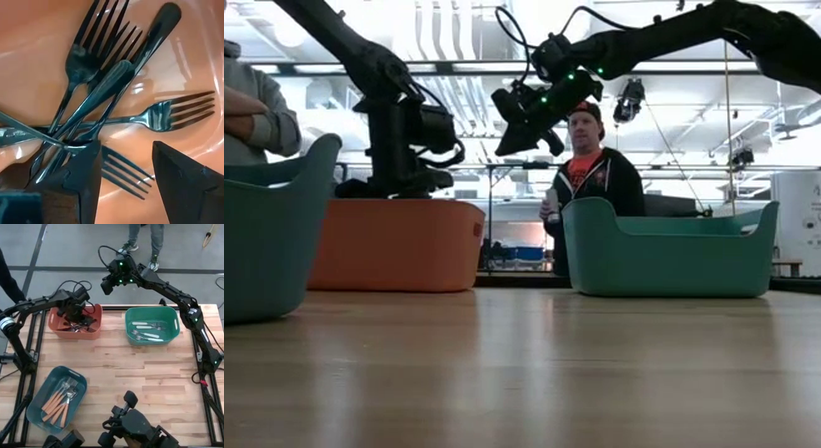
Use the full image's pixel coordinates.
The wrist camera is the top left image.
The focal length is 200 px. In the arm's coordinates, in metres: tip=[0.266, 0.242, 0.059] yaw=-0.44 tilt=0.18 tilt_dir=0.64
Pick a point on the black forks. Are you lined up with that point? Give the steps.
Black forks: at (94, 93)
Going straight down, the gripper lands at: (116, 124)
Gap right in the picture ≈ -0.016 m
Gap up in the picture ≈ 0.025 m
Picture right, in the arm's axes = (cos(yaw), sin(yaw)) = (cos(-0.44), sin(-0.44)) = (0.905, -0.426)
Picture up, in the arm's axes = (-sin(yaw), cos(yaw)) = (0.426, 0.905)
Move = gap right · picture right + gap up · picture up = -0.016 · (0.905, -0.426) + 0.025 · (0.426, 0.905) = (-0.004, 0.029) m
Target = tip + move = (0.266, 0.242) + (-0.004, 0.029) = (0.262, 0.271) m
Length of the move = √((-0.004)² + 0.029²) = 0.029 m
Lined up (within 0.02 m)? 0.029 ≥ 0.02, so no
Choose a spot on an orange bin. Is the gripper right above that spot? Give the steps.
Orange bin: at (2, 37)
Going straight down, the gripper lands at: (116, 124)
Gap right in the picture ≈ -0.081 m
Gap up in the picture ≈ 0.066 m
Picture right, in the arm's axes = (cos(yaw), sin(yaw)) = (cos(-0.44), sin(-0.44)) = (0.905, -0.426)
Picture up, in the arm's axes = (-sin(yaw), cos(yaw)) = (0.426, 0.905)
Move = gap right · picture right + gap up · picture up = -0.081 · (0.905, -0.426) + 0.066 · (0.426, 0.905) = (-0.045, 0.094) m
Target = tip + move = (0.266, 0.242) + (-0.045, 0.094) = (0.221, 0.336) m
Length of the move = √((-0.045)² + 0.094²) = 0.104 m
Lined up (within 0.02 m)? 0.104 ≥ 0.02, so no
